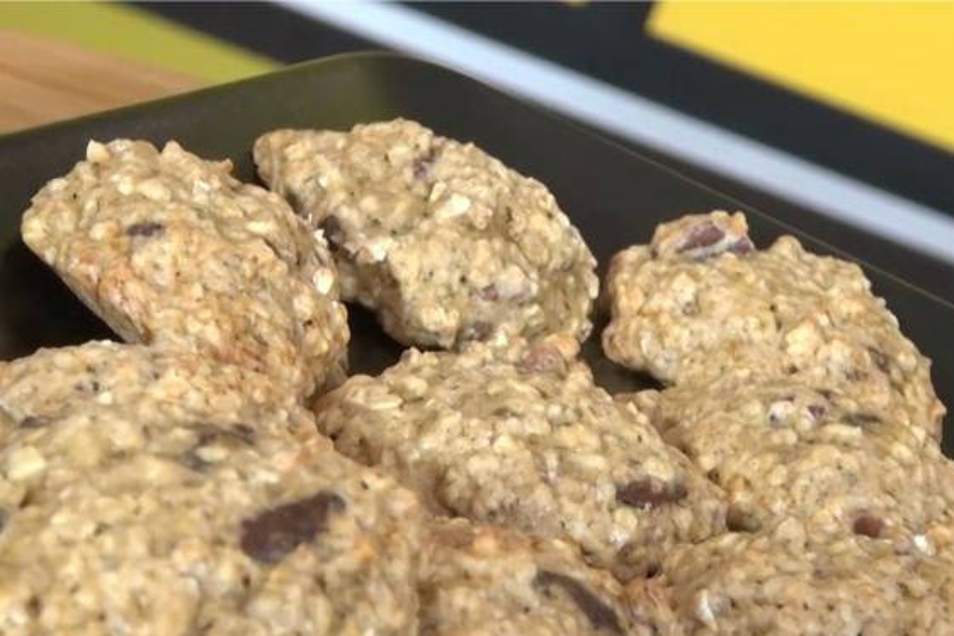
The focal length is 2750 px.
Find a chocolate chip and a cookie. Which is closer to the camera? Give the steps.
Chocolate chip: pixel (288, 526), depth: about 37.6 cm
Cookie: pixel (528, 449), depth: about 43.2 cm
Compare the depths: 37.6 < 43.2
Closer: chocolate chip
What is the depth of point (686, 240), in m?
0.51
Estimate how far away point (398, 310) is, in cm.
48.0
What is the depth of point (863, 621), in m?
0.42
